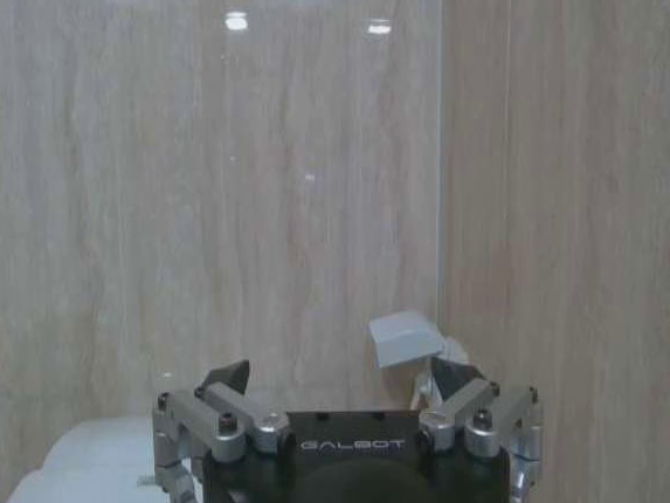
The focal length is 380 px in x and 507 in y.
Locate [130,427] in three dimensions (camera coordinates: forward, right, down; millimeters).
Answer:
(618, -342, 221)

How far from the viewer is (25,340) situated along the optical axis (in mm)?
689

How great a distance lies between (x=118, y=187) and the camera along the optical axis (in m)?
0.701

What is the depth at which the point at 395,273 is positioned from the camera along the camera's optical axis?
0.742m

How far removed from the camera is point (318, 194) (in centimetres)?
73.2

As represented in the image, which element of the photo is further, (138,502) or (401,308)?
(401,308)

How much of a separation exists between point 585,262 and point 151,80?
0.721 m

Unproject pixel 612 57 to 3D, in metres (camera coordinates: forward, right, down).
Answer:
(0.321, 0.236, -0.123)

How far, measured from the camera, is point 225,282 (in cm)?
72.5

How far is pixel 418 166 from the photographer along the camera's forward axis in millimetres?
736

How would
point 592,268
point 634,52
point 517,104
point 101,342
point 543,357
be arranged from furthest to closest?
point 101,342, point 517,104, point 543,357, point 592,268, point 634,52

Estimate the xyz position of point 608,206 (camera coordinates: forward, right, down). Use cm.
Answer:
(32.3, 23.4, -2.9)

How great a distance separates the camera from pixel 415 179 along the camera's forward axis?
2.417 ft

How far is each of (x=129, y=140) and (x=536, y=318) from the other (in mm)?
707

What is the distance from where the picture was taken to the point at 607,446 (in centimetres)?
32.2

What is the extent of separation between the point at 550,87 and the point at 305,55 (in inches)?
17.73

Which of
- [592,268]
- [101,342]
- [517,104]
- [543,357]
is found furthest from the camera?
[101,342]

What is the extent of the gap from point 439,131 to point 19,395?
884mm

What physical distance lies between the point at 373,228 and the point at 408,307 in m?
0.135

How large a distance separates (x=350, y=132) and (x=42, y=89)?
0.578 meters

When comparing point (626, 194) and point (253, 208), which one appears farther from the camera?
point (253, 208)

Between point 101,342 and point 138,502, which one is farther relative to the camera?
point 101,342

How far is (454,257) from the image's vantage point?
2.161ft
